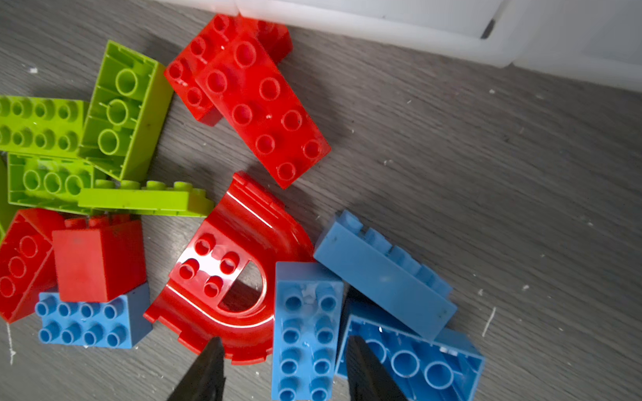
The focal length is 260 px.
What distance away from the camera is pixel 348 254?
4.83 inches

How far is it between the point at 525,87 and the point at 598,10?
47mm

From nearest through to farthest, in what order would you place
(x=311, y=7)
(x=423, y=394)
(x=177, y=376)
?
(x=311, y=7) < (x=423, y=394) < (x=177, y=376)

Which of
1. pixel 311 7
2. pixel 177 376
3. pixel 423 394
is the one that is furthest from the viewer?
pixel 177 376

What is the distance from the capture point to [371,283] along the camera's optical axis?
124 millimetres

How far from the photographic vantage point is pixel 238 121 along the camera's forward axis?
0.375ft

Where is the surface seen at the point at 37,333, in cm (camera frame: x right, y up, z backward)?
(-20.8, -9.1, -16.7)

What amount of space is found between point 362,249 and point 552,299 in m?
0.107

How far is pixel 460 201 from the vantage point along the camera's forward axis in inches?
5.85

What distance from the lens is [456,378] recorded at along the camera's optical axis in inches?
5.55

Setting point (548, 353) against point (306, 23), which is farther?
point (548, 353)

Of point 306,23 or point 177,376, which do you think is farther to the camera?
point 177,376

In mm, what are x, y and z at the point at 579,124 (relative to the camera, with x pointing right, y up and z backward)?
(123, 34, -143)

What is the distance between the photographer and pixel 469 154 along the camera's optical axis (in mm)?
146

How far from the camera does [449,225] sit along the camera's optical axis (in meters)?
0.150

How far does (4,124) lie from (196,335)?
16.7 cm

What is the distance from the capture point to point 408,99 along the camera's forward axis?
5.70 inches

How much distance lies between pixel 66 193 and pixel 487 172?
248mm

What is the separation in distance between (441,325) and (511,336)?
5.8 cm

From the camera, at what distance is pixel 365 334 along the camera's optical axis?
0.428 feet

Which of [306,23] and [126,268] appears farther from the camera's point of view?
[126,268]

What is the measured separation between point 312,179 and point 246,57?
6.8cm

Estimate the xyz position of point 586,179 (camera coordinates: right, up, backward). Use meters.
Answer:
(0.128, 0.010, -0.146)
